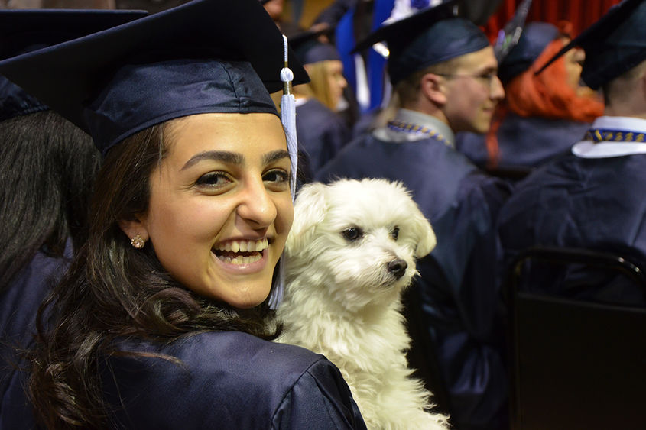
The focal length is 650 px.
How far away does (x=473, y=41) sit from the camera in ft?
10.00

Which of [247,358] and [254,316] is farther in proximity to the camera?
[254,316]

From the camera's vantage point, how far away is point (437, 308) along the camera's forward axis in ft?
8.23

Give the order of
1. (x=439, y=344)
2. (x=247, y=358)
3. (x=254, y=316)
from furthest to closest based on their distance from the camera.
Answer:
(x=439, y=344) → (x=254, y=316) → (x=247, y=358)

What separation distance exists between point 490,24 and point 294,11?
2009 millimetres

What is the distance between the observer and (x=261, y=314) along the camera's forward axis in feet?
4.53

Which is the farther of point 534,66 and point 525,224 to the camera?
point 534,66

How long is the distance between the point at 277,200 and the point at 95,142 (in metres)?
0.38

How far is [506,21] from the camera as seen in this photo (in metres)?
5.52

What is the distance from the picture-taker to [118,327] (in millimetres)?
1162

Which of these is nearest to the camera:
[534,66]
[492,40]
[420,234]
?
[420,234]

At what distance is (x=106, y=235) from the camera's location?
123 cm

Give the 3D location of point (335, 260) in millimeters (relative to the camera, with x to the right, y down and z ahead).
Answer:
(29, 108, 1546)

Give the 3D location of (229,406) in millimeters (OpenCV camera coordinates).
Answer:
(-148, 304, 1036)

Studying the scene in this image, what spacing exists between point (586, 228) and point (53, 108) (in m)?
1.86

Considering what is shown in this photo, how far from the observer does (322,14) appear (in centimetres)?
617

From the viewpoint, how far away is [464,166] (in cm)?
268

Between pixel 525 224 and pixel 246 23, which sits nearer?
pixel 246 23

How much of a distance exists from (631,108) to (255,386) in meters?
2.03

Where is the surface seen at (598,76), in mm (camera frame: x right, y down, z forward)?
(1062, -534, 2525)

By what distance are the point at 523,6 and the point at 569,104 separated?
89cm

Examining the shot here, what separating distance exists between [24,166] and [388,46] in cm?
194

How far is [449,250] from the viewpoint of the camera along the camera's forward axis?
2.51m
